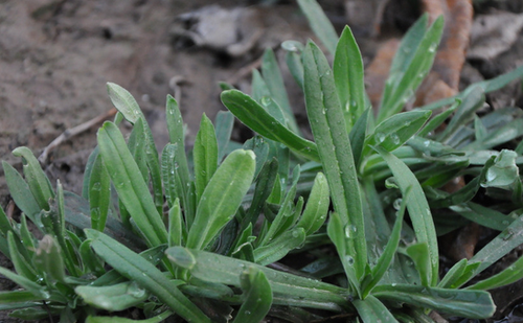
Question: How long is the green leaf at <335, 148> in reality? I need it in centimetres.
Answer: 6.5cm

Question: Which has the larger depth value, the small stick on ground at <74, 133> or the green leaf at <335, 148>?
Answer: the small stick on ground

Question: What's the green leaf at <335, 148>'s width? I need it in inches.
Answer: 0.3in

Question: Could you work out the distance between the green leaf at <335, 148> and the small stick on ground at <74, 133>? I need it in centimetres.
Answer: 10.0cm

